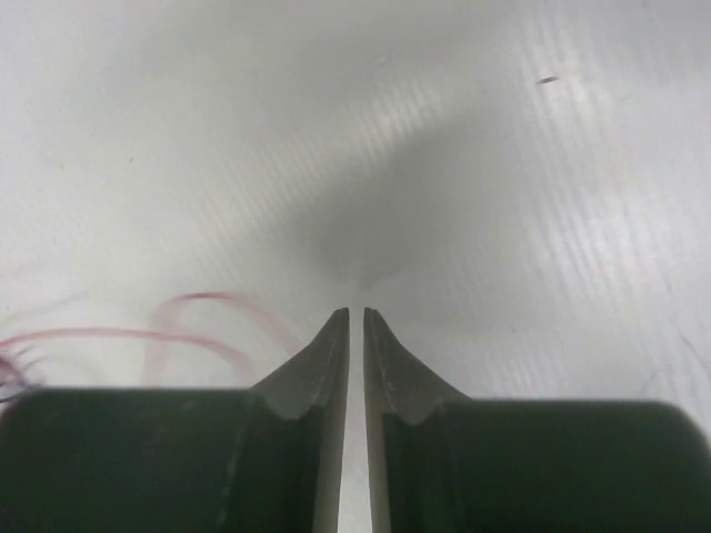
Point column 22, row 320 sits 221 mm from the camera.
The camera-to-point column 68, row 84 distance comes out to 170 mm.
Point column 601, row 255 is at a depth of 150 mm.
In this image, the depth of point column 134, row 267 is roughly 193 mm.
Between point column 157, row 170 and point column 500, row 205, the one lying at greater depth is point column 157, row 170.
